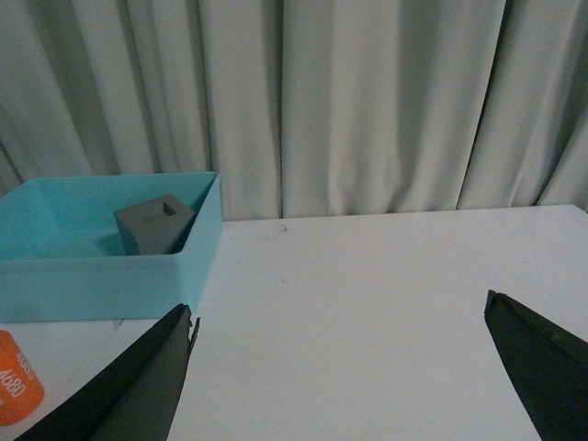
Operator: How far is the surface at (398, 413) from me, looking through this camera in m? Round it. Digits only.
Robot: 0.34
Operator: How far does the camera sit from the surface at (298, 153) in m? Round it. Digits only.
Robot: 0.59
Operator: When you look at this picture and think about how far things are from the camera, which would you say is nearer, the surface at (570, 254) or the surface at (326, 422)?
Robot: surface at (326, 422)
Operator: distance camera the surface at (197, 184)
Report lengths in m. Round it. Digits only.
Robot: 0.60
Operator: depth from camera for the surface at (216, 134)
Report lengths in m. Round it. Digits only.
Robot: 0.56
